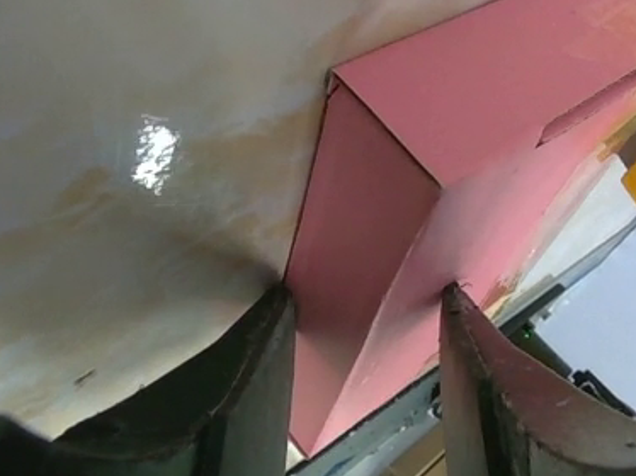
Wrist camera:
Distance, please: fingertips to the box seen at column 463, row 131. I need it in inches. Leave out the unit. 2.5
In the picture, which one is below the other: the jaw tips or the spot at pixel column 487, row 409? the spot at pixel column 487, row 409
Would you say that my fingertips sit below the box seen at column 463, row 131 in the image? yes
